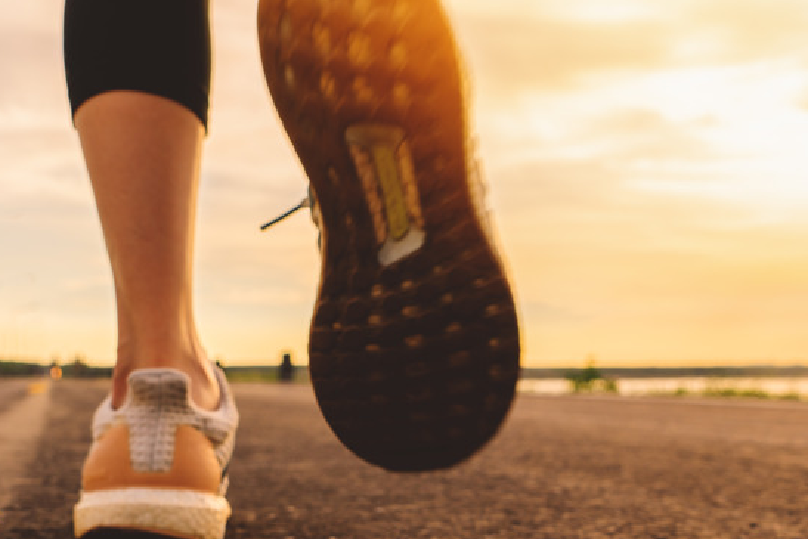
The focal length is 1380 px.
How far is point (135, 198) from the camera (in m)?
0.777
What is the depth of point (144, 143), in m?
0.777
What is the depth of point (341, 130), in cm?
62.3
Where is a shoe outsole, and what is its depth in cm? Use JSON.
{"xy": [423, 174], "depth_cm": 61.5}
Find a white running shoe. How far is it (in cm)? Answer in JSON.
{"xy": [160, 461], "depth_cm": 77.1}
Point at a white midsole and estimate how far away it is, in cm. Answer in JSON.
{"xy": [154, 513], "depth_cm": 75.2}
